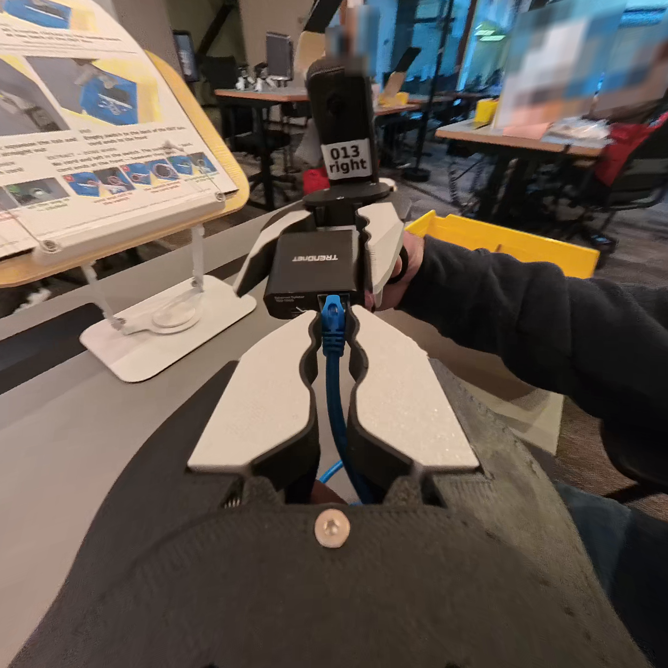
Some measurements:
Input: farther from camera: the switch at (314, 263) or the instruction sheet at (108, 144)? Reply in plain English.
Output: The instruction sheet, it's more distant.
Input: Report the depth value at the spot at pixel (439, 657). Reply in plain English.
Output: About 3.7 cm.
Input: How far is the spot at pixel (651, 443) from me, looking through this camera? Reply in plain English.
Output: I'd estimate 24.9 cm.
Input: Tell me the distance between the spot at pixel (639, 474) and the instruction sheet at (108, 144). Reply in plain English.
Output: Best guess: 62.3 cm.
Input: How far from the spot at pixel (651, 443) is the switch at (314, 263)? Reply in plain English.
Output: I get 33.7 cm.
